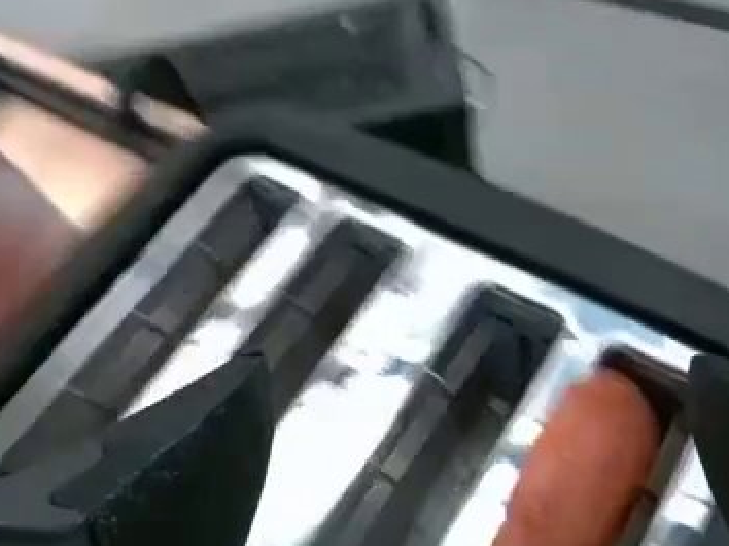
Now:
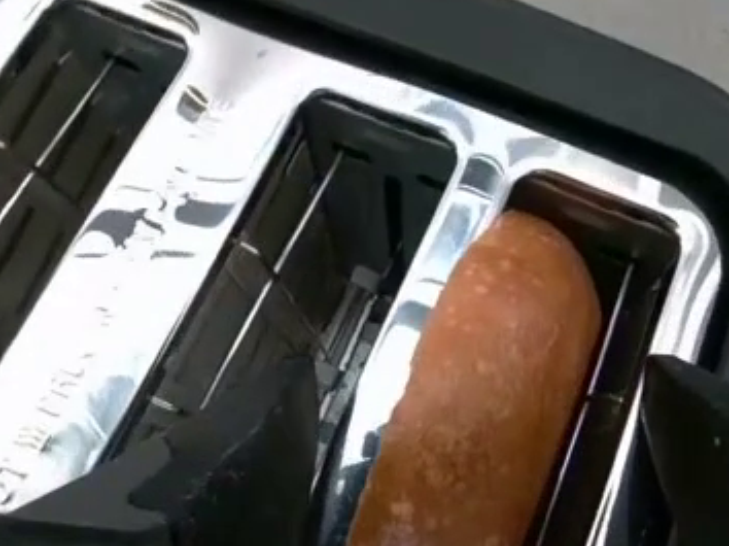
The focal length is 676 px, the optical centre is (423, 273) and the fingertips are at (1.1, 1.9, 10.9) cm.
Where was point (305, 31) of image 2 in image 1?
[477, 244]
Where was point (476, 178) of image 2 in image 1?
[577, 343]
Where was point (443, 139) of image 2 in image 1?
[558, 315]
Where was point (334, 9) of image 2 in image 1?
[497, 232]
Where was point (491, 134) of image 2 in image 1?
[589, 316]
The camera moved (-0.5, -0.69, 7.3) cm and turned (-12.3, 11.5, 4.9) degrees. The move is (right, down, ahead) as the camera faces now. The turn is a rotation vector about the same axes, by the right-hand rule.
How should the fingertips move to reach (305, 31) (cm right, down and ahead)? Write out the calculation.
Match in image 1: (477, 244)
Lens distortion: small
With the camera's turn undone = (477, 244) rotated by (12.3, -11.5, -4.9) degrees = (331, 95)
Shift in y = 95 − 31 = 64 px
Pixels from centre = 95 − 273 = -178 px
Depth = (focal length × move down − pixels from centre × move ahead) ÷ shift = (676 × (-0.69) − (-178) × 7.3) ÷ 64 = (-466.44 − (-1299.4)) ÷ 64 = 832.96 ÷ 64 = 13.0 cm
Right of the camera = (x − centre x) × depth ÷ focal length = (305 − 423) × 13.0 ÷ 676 = -2.3 cm
Down from the camera = (y − centre y) × depth ÷ focal length = (31 − 273) × 13.0 ÷ 676 = -4.7 cm
Offset = (right, down, depth) − fingertips = (-2.3, -4.7, 13.0) − (1.1, 1.9, 10.9) = (-3.4, -6.6, 2.1) cm
If I closed now, would that point be between the fingertips? no
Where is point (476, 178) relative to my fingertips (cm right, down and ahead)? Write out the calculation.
Match in image 1: (577, 343)
Lens distortion: small
With the camera's turn undone = (577, 343) rotated by (12.3, -11.5, -4.9) degrees = (438, 190)
Shift in x = 438 − 476 = -38 px
Pixels from centre = 438 − 423 = 15 px
Depth = (focal length × move right − pixels from centre × move ahead) ÷ shift = (676 × (-0.5) − 15 × 7.3) ÷ (-38) = (-338 − 109.5) ÷ (-38) = -447.5 ÷ (-38) = 11.8 cm
Right of the camera = (x − centre x) × depth ÷ focal length = (476 − 423) × 11.8 ÷ 676 = 0.9 cm
Down from the camera = (y − centre y) × depth ÷ focal length = (178 − 273) × 11.8 ÷ 676 = -1.7 cm
Offset = (right, down, depth) − fingertips = (0.9, -1.7, 11.8) − (1.1, 1.9, 10.9) = (-0.2, -3.6, 0.9) cm
If I closed now, would that point be between the fingertips? no
